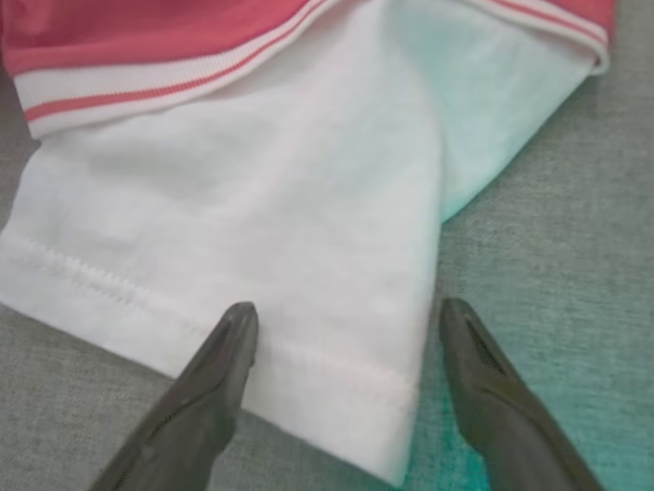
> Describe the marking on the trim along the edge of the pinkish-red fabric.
The white trim has a thin pinkish-red stripe running along it.
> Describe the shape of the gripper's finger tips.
The finger tips are narrow and tapered with rounded ends.
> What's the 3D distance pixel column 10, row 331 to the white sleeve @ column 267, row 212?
7.8 cm
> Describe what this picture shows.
Two dark gripper fingers are positioned over white fabric and a pinkish-red piece with striped white trim, all lying on a grey cloth-like surface with a teal tint at the lower right.
